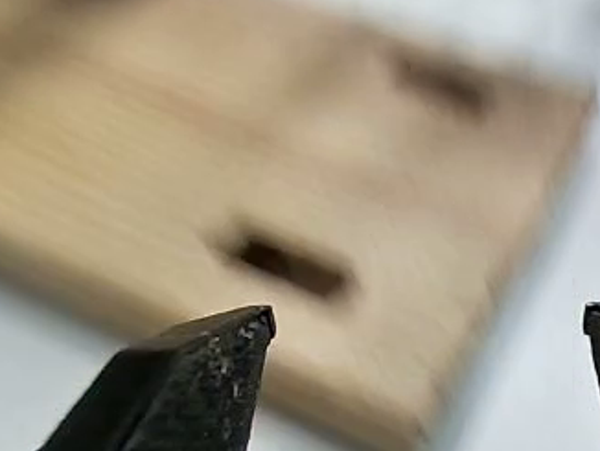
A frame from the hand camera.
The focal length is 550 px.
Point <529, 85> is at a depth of 18.7 centimetres.
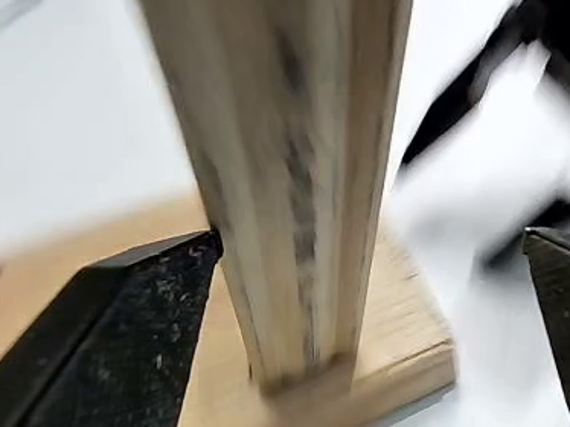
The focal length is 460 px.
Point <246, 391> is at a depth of 16.3 centimetres.
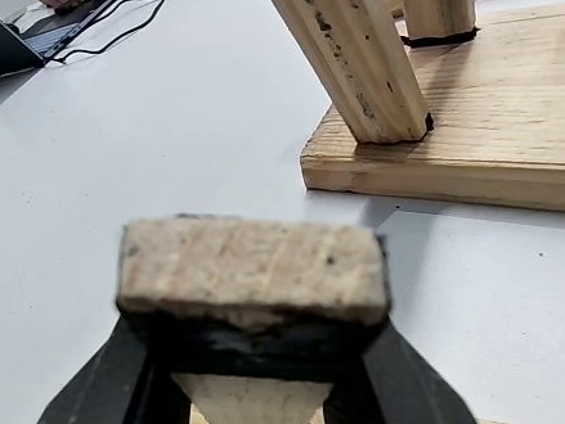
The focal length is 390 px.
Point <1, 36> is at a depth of 70.8 centimetres.
